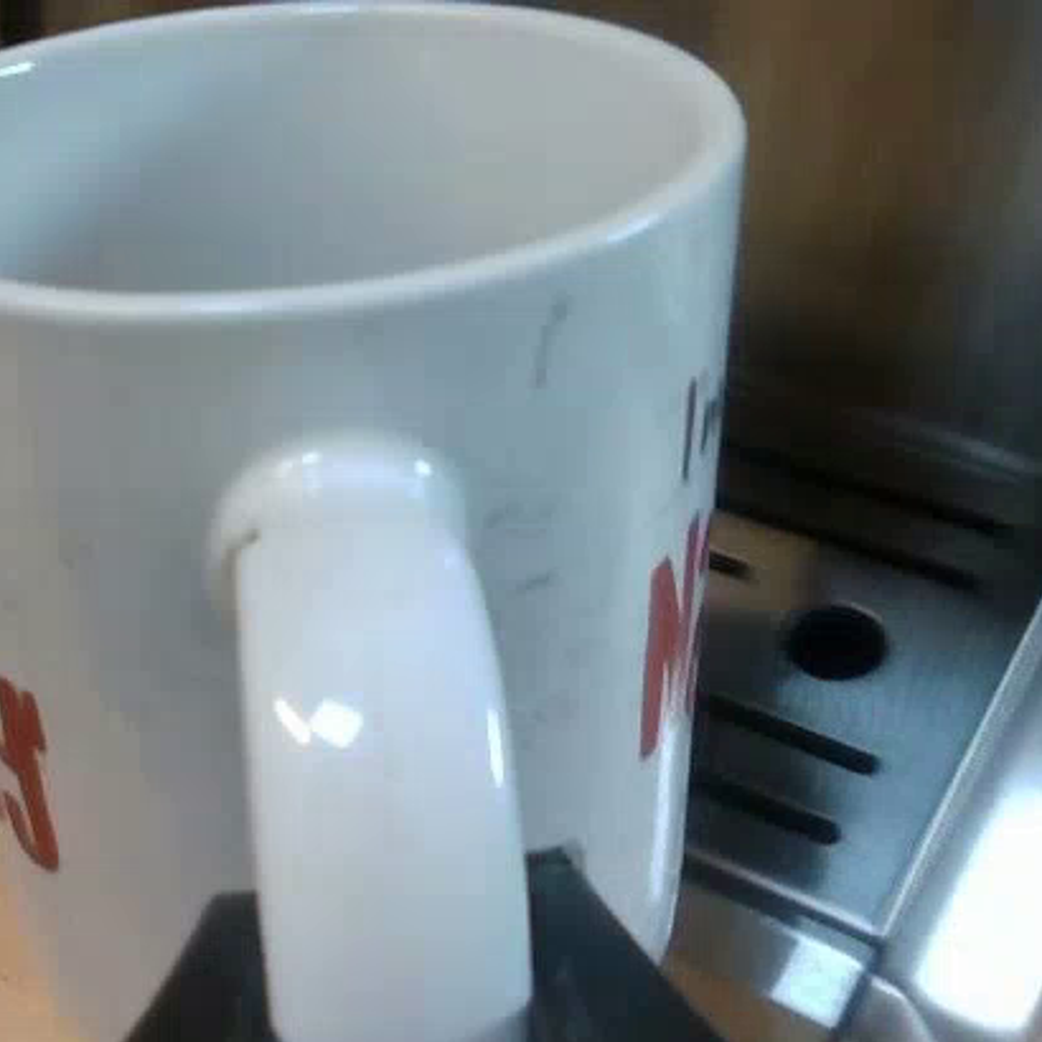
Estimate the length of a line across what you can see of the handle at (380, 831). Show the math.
Real span ≈ 1.6 cm
Endpoints: (253, 847), (518, 815)
Span in the image = sqrt((518 - 253)^2 + (847 - 815)^2) = 267 px
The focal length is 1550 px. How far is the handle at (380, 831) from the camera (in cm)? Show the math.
Distance from the camera = focal length * real span / span in the image = 1550 * 1.6 / 267 = 9.3 cm
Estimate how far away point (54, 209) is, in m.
0.166
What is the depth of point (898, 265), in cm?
28.5
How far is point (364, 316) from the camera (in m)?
0.109
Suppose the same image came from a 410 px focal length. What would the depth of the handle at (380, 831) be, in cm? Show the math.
Distance from the camera = focal length * real span / span in the image = 410 * 1.6 / 267 = 2.5 cm
